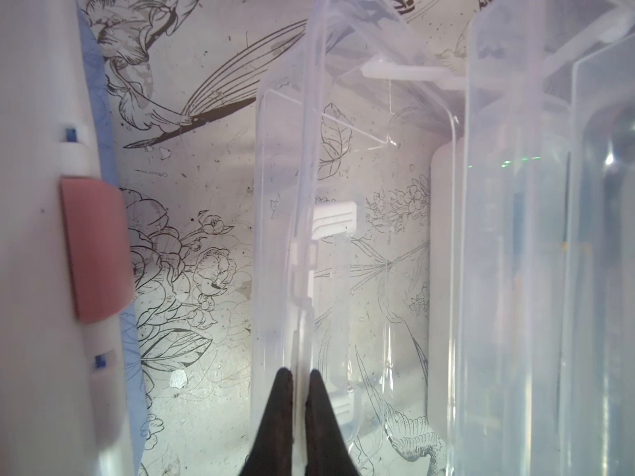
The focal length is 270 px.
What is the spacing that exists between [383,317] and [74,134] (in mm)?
226

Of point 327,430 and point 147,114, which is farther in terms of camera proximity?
point 147,114

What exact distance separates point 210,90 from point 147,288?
135mm

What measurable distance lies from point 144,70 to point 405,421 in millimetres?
335

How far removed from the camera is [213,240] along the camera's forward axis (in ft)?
0.608

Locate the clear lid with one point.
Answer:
[509,247]

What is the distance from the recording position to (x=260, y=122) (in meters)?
0.196

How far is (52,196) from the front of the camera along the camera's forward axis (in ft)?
0.234

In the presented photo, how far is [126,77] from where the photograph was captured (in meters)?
0.163

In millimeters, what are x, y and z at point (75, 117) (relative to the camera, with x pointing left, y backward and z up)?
(86, -89, 40)

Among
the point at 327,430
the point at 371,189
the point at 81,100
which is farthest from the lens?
the point at 371,189

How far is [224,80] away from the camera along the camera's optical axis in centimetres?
18.6

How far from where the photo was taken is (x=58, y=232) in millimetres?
72

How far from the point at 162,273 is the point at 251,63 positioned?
0.154 meters

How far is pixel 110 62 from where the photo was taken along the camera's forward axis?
0.160 m

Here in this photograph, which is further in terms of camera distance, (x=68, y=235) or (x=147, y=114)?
(x=147, y=114)

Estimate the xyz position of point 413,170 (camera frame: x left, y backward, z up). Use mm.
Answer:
(-83, -237, 55)

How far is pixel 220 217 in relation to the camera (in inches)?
7.35
